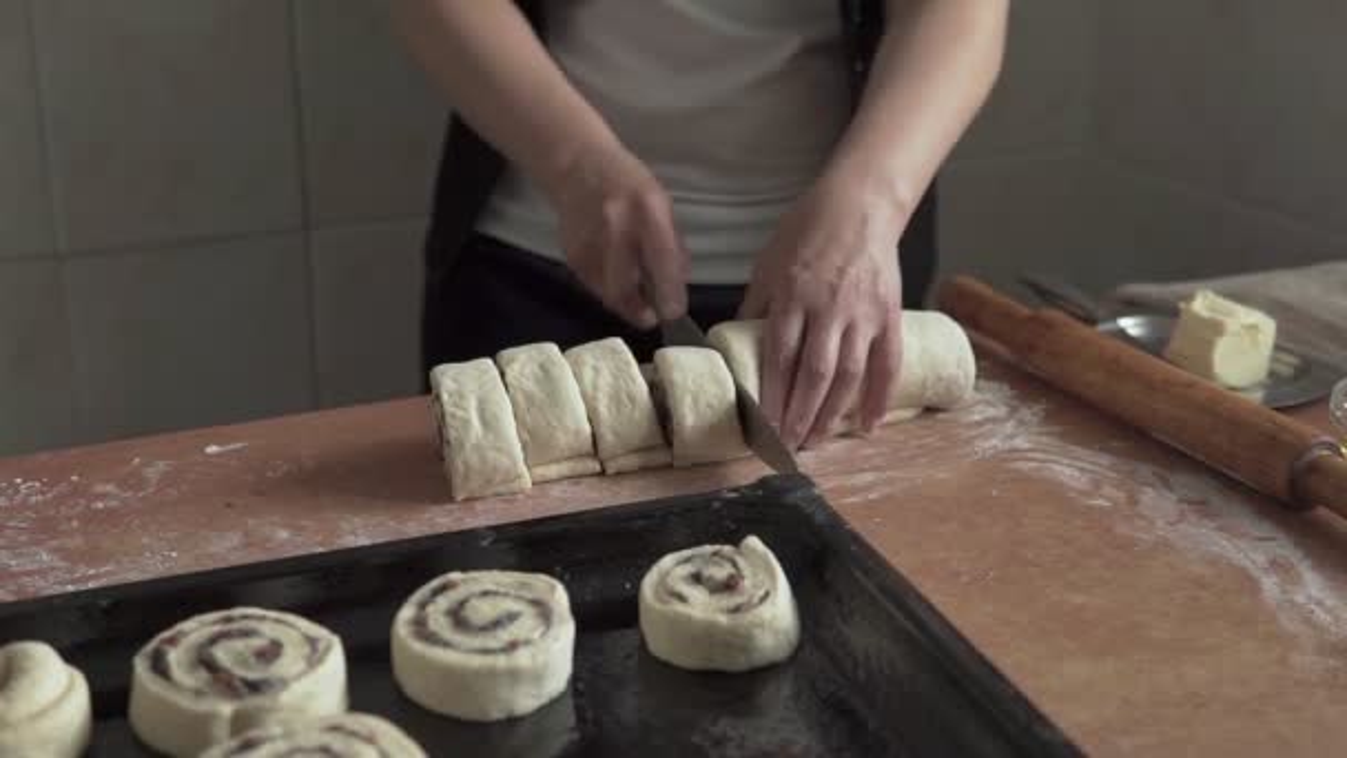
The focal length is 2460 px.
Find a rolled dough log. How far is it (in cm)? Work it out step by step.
Pixel: (916, 377)
Edge pixels: (707, 340), (975, 369)
Span in the image = √((975 - 707)² + (369 - 340)²) = 270 px
Physical span ≈ 17.1 cm
Distance from the camera = focal length × physical span / span in the image = 2460 × 17.1 / 270 = 155.8 cm
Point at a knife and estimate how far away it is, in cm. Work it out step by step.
Pixel: (743, 402)
Edge pixels: (672, 320), (794, 473)
Span in the image = √((794 - 672)² + (473 - 320)²) = 196 px
Physical span ≈ 11.7 cm
Distance from the camera = focal length × physical span / span in the image = 2460 × 11.7 / 196 = 146.8 cm
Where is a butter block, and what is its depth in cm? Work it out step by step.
Pixel: (1221, 340)
Edge pixels: (1177, 324), (1270, 360)
Span in the image = √((1270 - 1177)² + (360 - 324)²) = 100 px
Physical span ≈ 6.5 cm
Distance from the camera = focal length × physical span / span in the image = 2460 × 6.5 / 100 = 159.9 cm
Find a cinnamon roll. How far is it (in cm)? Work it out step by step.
Pixel: (484, 643)
Edge pixels: (393, 657), (574, 632)
Span in the image = √((574 - 393)² + (657 - 632)²) = 183 px
Physical span ≈ 9.3 cm
Distance from the camera = focal length × physical span / span in the image = 2460 × 9.3 / 183 = 125.0 cm
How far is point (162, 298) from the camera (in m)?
2.065
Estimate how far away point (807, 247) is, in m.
1.527
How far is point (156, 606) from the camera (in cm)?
126.5
